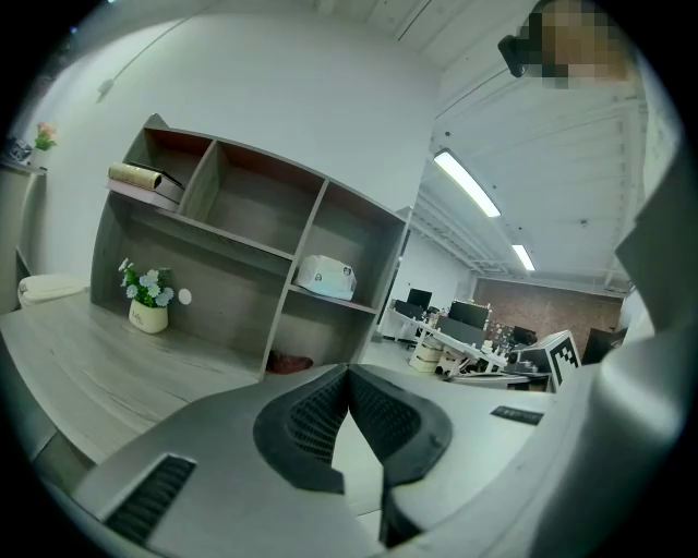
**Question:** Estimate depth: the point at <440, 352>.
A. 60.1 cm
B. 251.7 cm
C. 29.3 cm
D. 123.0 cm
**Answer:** B

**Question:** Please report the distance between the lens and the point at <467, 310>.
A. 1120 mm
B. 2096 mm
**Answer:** B

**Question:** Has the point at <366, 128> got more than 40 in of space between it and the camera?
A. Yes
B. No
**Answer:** B

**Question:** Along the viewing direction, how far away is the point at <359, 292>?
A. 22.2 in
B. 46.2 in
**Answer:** A

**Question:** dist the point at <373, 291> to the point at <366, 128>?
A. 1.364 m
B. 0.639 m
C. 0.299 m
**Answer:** B

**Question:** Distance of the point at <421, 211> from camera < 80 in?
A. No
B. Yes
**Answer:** A

